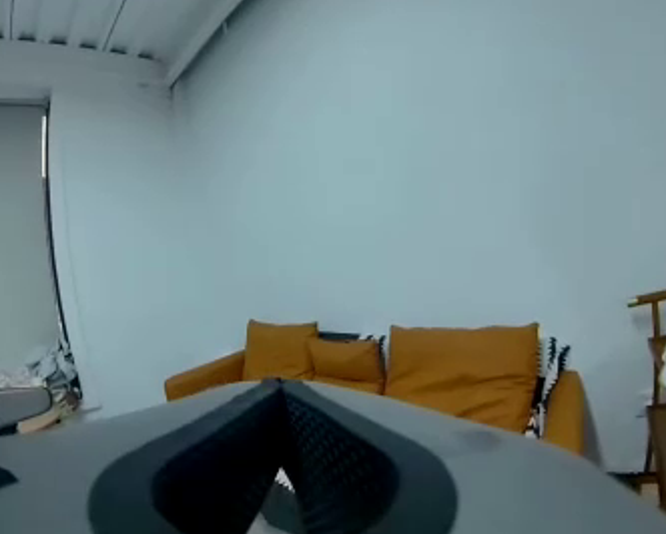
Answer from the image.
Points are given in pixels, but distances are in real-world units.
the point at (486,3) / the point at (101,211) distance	2.5 m.
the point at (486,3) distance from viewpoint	0.9 m.
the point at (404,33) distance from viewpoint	1.1 m.
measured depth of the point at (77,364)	1.6 m.
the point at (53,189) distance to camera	1.5 m.
